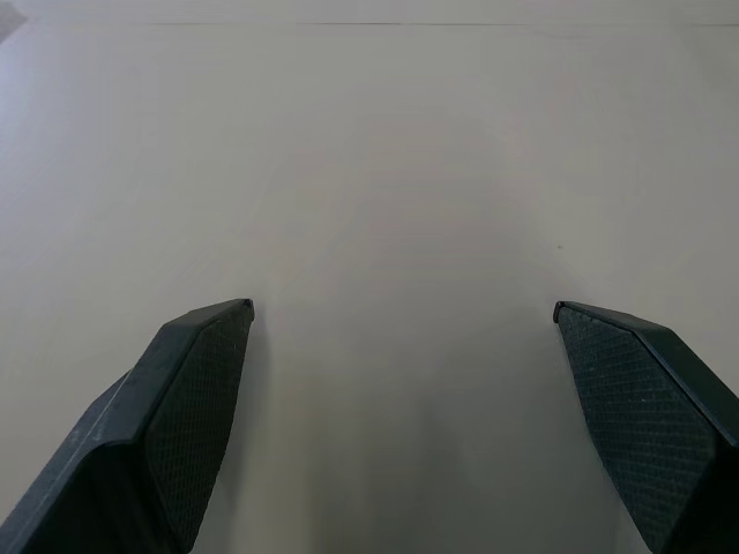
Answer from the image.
- How far does the spot at pixel (314, 254) sit from the spot at pixel (596, 358) in centimetres?
- 6.8 cm
- distance from camera to the spot at pixel (502, 218) in centimetres?
- 12.4 cm
- Give the depth of the spot at pixel (564, 381) relative to the camera. In centimetres, please.
- 9.9 cm
- So which is further, the spot at pixel (255, 406) or the spot at pixel (456, 251)?
- The spot at pixel (456, 251)
- Which of the two, the spot at pixel (596, 358) or the spot at pixel (314, 254), is further from the camera?
- The spot at pixel (314, 254)
